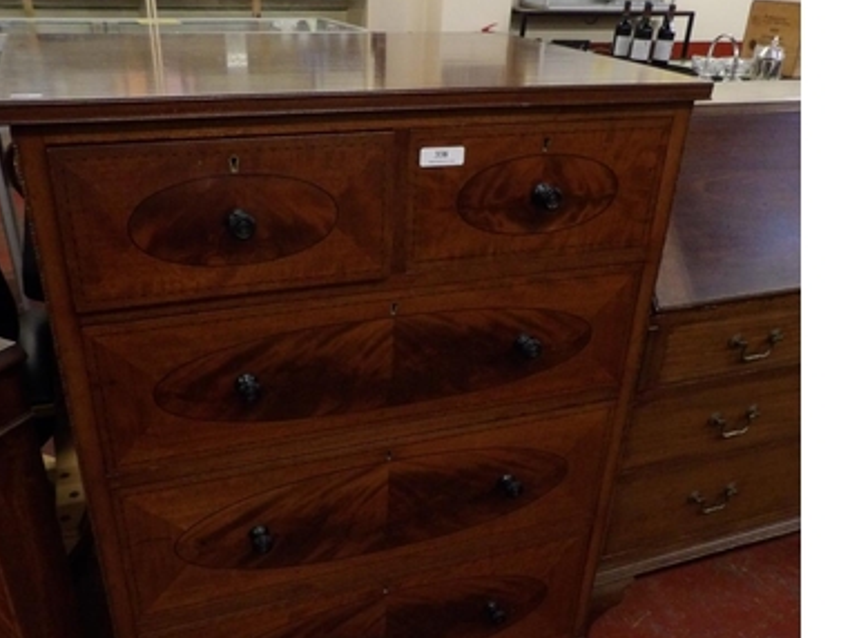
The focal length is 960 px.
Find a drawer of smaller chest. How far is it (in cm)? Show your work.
Pixel: (349, 366)
Opposite edges: (94, 402), (630, 326)
Size in the image = sqrt((630 - 94)^2 + (402 - 326)^2) = 541 px
Actual size: about 70.9 cm
Distance = focal length * actual size / size in the image = 960 * 70.9 / 541 = 125.8 cm
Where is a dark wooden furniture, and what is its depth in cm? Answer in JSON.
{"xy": [337, 351], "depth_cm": 124.6}
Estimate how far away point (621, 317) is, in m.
1.382
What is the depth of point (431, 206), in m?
1.194
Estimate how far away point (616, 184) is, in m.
1.272
